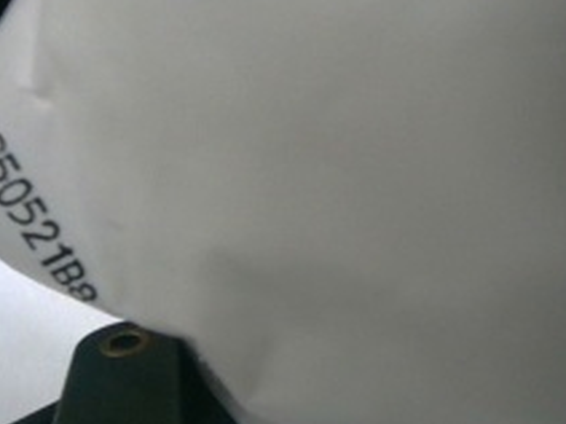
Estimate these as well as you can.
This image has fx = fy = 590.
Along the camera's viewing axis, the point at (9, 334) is 0.207 m out.
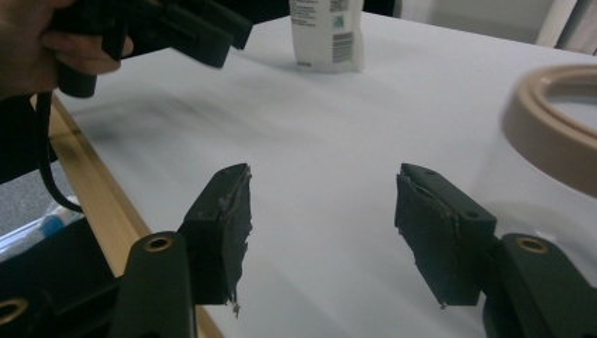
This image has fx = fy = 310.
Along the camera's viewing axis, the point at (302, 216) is 0.196 m out.
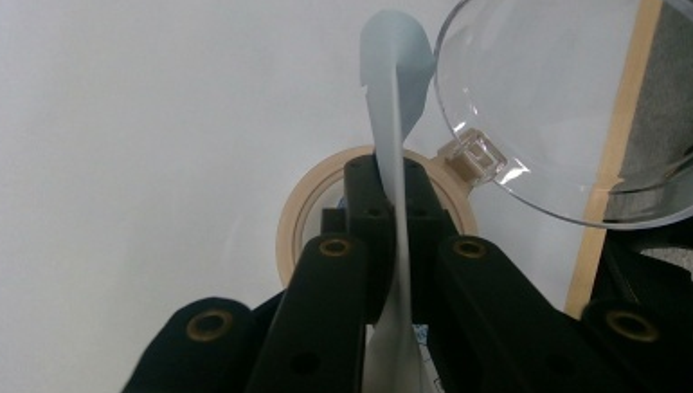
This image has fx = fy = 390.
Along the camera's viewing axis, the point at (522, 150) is 0.136 m out.
